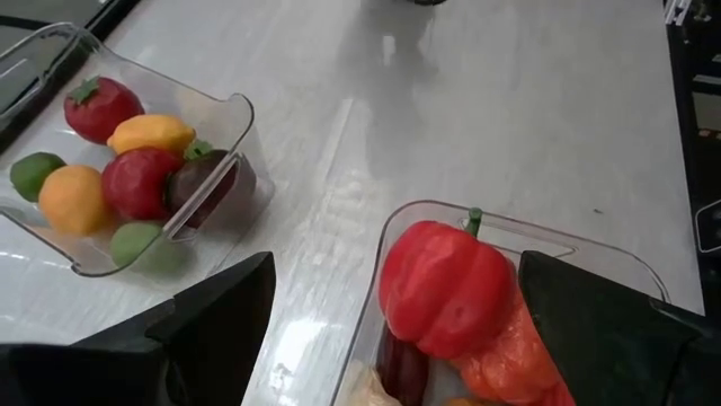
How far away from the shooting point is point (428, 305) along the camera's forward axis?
0.208 m

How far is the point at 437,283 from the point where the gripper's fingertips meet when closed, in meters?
0.103

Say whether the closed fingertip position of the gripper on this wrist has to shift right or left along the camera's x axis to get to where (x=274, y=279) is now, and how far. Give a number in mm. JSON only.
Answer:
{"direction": "left", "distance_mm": 37}

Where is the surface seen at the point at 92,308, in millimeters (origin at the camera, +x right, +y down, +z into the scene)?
(-252, 95, 335)

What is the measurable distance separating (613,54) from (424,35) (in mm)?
236

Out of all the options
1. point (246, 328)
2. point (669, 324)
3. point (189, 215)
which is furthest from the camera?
point (189, 215)

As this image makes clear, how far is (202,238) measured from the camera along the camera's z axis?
341mm

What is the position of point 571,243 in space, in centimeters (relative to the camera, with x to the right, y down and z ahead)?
(19.5, 3.5, 34.1)

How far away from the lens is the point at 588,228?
347mm

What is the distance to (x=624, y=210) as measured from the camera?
35.4cm

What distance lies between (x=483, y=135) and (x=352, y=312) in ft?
0.776

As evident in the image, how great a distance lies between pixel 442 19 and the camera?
49.2 cm

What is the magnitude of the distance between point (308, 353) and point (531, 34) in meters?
0.468

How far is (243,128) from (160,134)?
105mm

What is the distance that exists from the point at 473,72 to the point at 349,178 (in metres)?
0.210

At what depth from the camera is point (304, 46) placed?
0.480 m

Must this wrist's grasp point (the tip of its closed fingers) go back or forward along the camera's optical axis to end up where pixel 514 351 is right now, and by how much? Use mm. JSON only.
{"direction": "forward", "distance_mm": 103}

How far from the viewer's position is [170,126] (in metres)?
0.362

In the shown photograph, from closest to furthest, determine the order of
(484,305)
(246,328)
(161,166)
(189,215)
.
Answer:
(246,328)
(484,305)
(189,215)
(161,166)

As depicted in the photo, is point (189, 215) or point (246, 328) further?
point (189, 215)

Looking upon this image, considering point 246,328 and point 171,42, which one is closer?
point 246,328

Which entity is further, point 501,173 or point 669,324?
point 501,173

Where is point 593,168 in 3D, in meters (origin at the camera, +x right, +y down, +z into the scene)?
(0.238, -0.039, 0.376)

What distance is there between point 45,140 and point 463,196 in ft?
1.586

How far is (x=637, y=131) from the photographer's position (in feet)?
1.297

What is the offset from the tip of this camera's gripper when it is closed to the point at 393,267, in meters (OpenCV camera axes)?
(0.008, 0.019, 0.119)

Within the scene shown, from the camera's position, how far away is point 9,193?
15.48 inches
